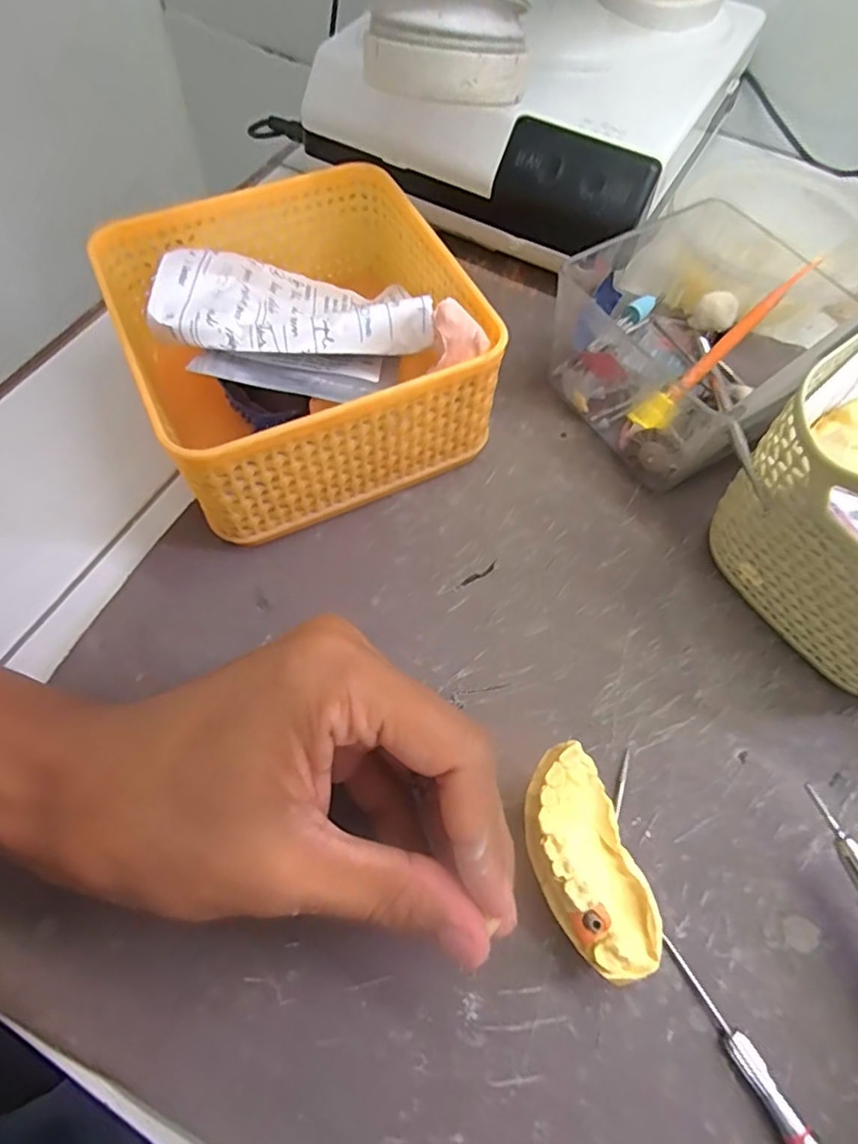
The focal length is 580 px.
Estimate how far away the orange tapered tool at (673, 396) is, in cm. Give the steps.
Opposite edges: (620, 434), (818, 266)
True size across the line of sight ≈ 10.8 cm
Size in pixels = sqrt((818 - 620)^2 + (434 - 266)^2) = 260 px
Distance = focal length * true size / size in pixels = 580 * 10.8 / 260 = 24.1 cm
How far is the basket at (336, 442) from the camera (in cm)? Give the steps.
Opposite edges: (154, 432), (489, 302)
True size across the line of sight ≈ 15.3 cm
Size in pixels = sqrt((489 - 154)^2 + (432 - 302)^2) = 359 px
Distance = focal length * true size / size in pixels = 580 * 15.3 / 359 = 24.7 cm
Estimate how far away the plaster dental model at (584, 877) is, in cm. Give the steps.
Opposite edges: (541, 757), (641, 980)
True size across the line of sight ≈ 7.7 cm
Size in pixels = sqrt((641 - 541)^2 + (980 - 757)^2) = 244 px
Distance = focal length * true size / size in pixels = 580 * 7.7 / 244 = 18.3 cm
